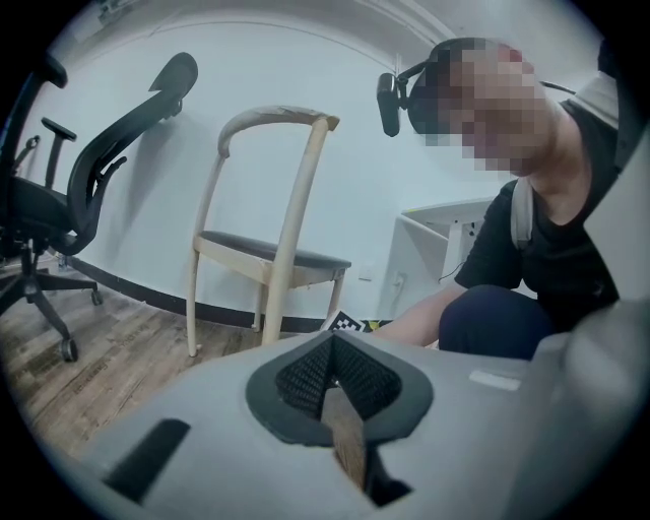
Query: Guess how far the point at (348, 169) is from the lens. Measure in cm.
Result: Maybe 75.0 centimeters.
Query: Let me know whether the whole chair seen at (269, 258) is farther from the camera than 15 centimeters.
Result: yes
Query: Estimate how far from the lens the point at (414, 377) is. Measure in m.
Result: Roughly 0.051 meters.
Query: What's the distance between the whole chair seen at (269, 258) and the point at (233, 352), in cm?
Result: roughly 48.5 centimeters
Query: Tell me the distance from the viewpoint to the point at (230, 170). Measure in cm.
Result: Depth: 57.1 centimeters.
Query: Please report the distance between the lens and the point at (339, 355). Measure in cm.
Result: Estimated at 9.7 centimeters.
